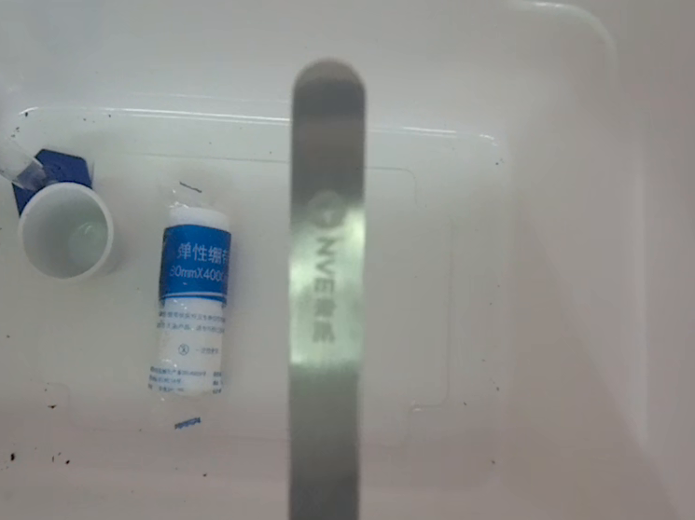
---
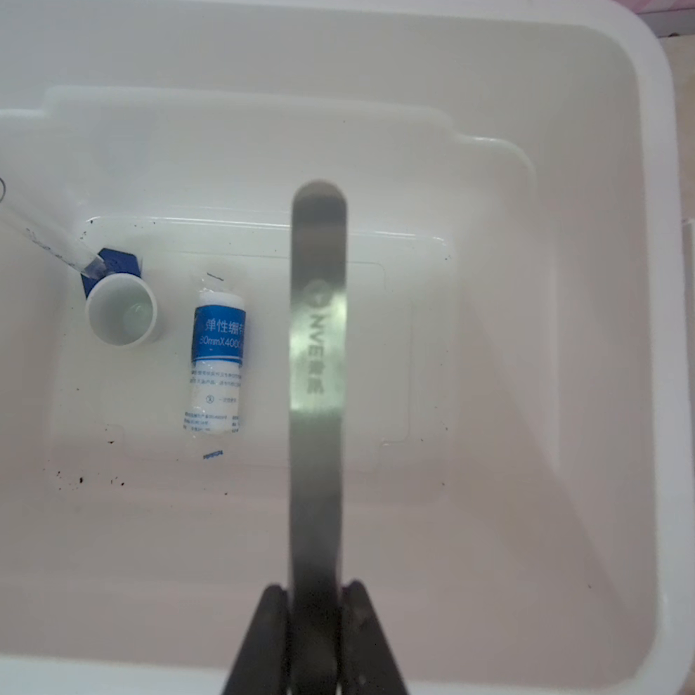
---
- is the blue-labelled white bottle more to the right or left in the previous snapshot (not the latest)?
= left
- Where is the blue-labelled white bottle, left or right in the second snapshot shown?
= left
